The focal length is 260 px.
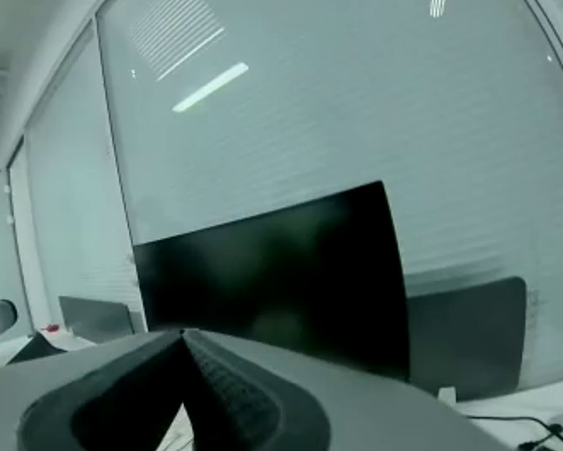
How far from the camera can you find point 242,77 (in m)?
0.595

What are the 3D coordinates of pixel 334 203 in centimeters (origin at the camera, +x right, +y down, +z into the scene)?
(7.4, -3.0, 37.7)

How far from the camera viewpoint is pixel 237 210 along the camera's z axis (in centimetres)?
65.4

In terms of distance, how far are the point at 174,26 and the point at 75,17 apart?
36.45 inches

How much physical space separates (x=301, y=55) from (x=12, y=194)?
2.938 m

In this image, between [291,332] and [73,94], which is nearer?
[291,332]

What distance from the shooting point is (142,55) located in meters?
0.709

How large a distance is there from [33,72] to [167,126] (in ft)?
5.695

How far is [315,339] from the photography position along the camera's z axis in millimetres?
406

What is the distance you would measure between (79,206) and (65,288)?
1.948ft

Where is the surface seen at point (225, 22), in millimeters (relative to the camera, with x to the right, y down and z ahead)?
(-114, -560, 585)

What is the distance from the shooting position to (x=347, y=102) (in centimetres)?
52.5

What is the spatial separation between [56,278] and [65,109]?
42.02 inches

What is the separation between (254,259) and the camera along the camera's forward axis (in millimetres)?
445

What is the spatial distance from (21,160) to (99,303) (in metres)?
1.814

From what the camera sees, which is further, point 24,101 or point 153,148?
point 24,101

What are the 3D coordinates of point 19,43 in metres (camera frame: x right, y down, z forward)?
(-2.390, -1.849, 1.247)

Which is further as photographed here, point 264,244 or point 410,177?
point 410,177

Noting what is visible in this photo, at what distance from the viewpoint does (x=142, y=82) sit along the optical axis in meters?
0.725

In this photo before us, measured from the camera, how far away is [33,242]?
1391 mm

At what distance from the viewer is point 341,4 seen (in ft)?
1.591

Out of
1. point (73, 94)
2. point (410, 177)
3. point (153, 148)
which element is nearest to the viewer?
point (410, 177)

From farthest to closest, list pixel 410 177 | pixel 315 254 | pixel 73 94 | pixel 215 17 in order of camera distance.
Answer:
pixel 73 94
pixel 215 17
pixel 410 177
pixel 315 254
